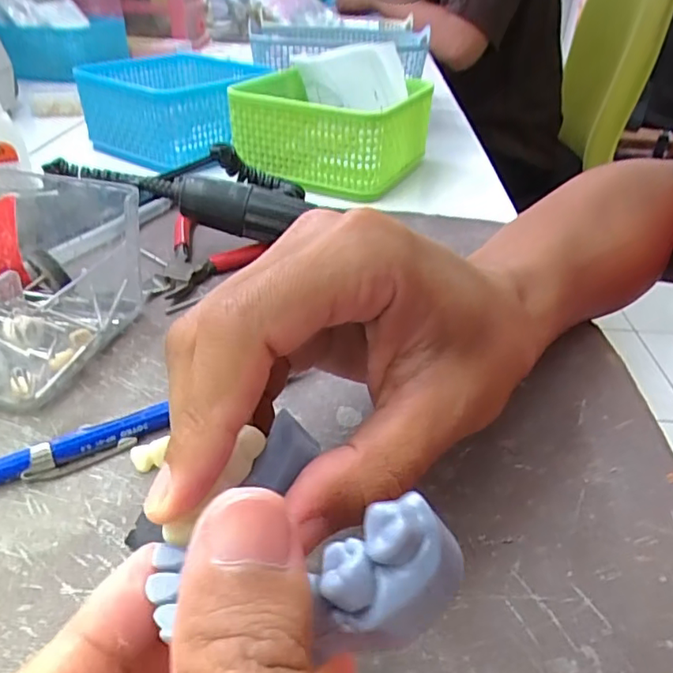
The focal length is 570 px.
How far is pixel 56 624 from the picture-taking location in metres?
0.155

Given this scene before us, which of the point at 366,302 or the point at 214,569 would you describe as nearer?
the point at 214,569

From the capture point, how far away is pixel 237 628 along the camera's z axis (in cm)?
8.1

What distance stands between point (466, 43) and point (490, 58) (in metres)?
0.086

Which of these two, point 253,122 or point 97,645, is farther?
point 253,122

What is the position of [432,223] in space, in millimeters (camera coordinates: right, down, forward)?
(66, -77, 387)

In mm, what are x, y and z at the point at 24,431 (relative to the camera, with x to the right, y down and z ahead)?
(-118, 36, 214)

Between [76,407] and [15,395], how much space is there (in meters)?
0.022

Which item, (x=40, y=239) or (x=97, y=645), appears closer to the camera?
(x=97, y=645)

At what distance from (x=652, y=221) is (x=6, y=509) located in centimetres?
32.7

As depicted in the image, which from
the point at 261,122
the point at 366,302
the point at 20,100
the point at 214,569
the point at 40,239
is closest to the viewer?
the point at 214,569

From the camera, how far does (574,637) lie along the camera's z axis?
0.157 m

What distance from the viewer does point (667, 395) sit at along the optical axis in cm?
135.4

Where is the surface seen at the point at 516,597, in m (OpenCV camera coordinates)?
(0.053, 0.076, 0.166)

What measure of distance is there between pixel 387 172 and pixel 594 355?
8.90 inches

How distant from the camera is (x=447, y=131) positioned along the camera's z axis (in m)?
0.578

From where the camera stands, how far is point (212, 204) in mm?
309

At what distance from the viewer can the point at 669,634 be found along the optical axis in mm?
158

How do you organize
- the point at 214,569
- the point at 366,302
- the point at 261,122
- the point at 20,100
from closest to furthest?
the point at 214,569, the point at 366,302, the point at 261,122, the point at 20,100

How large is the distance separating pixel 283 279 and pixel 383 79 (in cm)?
40.6

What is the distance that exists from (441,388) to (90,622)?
0.096m

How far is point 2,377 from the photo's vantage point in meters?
0.216

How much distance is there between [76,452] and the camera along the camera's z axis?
199 millimetres
